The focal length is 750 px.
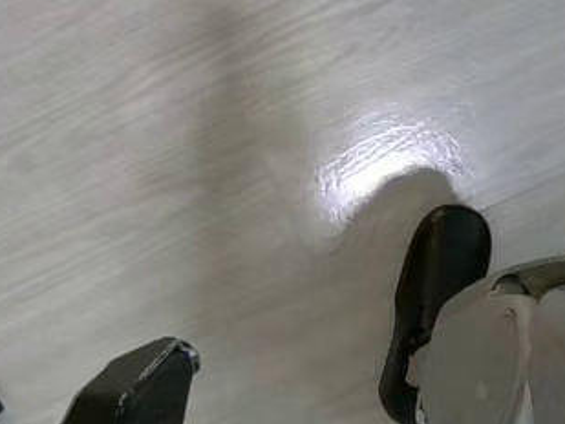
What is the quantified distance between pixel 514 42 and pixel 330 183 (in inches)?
7.51

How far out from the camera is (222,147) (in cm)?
63.8

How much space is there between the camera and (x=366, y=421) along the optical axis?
0.651 metres

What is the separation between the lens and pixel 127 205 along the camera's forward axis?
2.129ft

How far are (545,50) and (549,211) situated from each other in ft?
0.437

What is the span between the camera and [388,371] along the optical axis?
61.1 cm

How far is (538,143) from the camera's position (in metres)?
0.617

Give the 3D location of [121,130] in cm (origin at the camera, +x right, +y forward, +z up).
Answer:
(-13.1, 64.3, 6.6)

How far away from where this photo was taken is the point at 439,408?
0.377 metres

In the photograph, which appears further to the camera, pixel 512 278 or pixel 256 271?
pixel 256 271

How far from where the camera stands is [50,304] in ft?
2.176

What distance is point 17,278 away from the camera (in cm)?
66.2

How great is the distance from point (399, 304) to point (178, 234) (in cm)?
19.7

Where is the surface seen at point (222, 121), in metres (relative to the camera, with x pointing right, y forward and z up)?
(-0.048, 0.635, 0.074)

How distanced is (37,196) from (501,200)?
392 mm

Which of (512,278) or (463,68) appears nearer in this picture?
(512,278)

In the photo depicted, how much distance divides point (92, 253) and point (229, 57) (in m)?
0.202

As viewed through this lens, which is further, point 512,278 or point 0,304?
point 0,304

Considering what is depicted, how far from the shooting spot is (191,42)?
63.1cm

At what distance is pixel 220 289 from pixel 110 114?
170 mm

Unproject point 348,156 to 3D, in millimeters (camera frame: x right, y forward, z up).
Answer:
(56, 630, 47)
